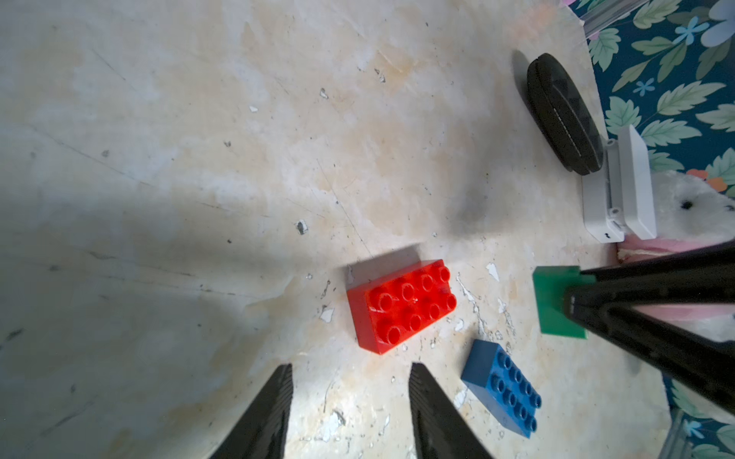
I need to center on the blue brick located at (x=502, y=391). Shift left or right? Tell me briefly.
Right, no doubt.

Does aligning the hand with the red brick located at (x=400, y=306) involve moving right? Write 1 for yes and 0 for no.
1

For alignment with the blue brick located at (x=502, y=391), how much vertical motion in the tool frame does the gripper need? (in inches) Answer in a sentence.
Shift 3.1 inches down to line up.

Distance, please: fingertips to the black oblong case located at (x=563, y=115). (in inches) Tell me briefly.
My estimate: 14.4 inches.

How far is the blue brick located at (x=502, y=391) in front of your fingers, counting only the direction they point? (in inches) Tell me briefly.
Around 1.8 inches to go.

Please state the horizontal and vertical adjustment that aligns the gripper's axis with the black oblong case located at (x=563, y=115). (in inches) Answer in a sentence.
Go 9.7 inches right and 2.6 inches up.

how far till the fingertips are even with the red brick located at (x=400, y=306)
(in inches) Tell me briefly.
1.8 inches from the fingertips.

